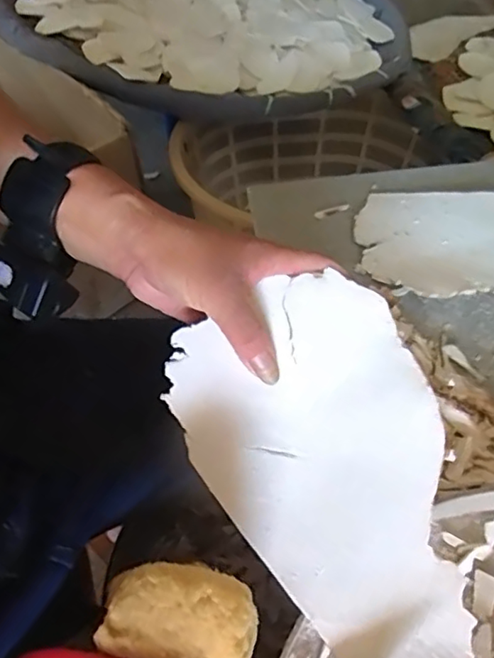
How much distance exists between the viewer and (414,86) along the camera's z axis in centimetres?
121.5

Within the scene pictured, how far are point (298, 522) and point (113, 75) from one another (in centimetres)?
98.0

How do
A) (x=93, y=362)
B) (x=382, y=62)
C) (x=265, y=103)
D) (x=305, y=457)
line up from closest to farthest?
(x=305, y=457) → (x=93, y=362) → (x=265, y=103) → (x=382, y=62)

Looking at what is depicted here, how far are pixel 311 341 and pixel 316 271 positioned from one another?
4.4 cm

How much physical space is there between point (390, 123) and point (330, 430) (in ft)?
3.706

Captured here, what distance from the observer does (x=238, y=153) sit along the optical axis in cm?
131.4

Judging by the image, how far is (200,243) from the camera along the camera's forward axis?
31.4 centimetres

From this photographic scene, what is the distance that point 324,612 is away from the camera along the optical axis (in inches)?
10.73

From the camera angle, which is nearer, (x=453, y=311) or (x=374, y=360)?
(x=374, y=360)

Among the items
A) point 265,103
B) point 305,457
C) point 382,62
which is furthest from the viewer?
point 382,62

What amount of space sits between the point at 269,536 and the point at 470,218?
1.228ft

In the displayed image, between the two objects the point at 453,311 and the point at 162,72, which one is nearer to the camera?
the point at 453,311

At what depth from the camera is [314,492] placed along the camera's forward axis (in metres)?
0.300

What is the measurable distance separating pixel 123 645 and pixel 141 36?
1.241m

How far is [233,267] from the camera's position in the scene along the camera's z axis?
318mm

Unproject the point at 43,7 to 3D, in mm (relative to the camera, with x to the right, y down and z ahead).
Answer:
(-450, -713, 1266)

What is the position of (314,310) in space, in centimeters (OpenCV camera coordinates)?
(4.0, -1.1, 33.8)

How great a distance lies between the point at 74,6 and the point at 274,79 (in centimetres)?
50.6

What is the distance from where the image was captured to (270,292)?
0.338m

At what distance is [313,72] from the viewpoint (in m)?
1.217

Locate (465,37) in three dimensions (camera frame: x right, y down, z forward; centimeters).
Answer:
(56.2, -75.1, 141.2)

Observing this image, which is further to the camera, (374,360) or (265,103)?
(265,103)

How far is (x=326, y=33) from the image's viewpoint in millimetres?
1254
